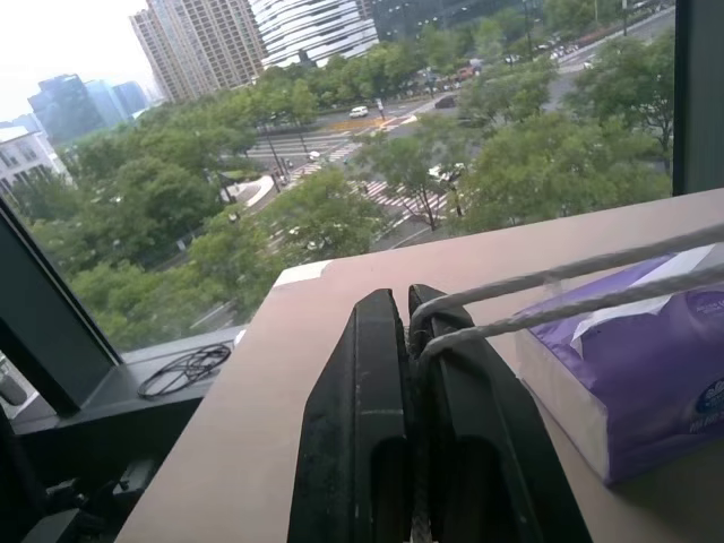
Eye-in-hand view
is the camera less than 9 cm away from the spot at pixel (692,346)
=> no
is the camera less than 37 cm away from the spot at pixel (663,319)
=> yes
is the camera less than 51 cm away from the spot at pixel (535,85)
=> no
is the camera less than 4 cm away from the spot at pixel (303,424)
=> no
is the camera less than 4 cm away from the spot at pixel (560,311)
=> no
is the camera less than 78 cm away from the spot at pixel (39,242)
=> no
